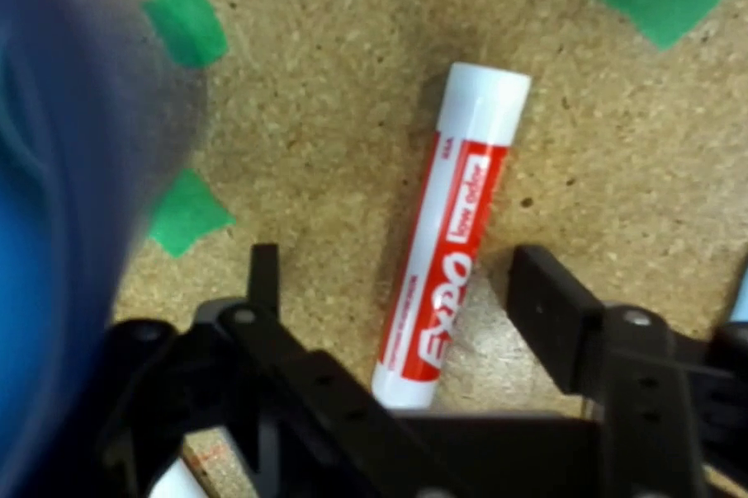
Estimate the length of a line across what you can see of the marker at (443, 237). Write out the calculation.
Real size ≈ 1.6 cm
Edge pixels: (413, 229), (479, 247)
Size in the image = √((479 - 413)² + (247 - 229)²) = 68 px
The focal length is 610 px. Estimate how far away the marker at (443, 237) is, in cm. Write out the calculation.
Distance = focal length × real size / size in the image = 610 × 1.6 / 68 = 14.4 cm
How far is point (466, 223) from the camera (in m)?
0.14
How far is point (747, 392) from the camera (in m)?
0.11
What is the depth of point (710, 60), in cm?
14.8
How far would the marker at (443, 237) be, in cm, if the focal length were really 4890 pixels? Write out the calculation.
Distance = focal length × real size / size in the image = 4890 × 1.6 / 68 = 115.1 cm
